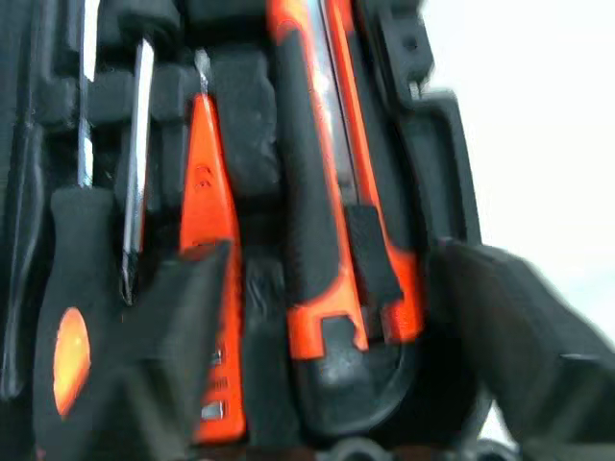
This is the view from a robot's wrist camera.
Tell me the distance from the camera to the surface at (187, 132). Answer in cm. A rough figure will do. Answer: Approx. 11 centimeters
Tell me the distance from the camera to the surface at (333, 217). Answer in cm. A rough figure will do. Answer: Approx. 10 centimeters
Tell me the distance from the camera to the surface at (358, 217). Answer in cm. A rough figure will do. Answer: Approx. 10 centimeters
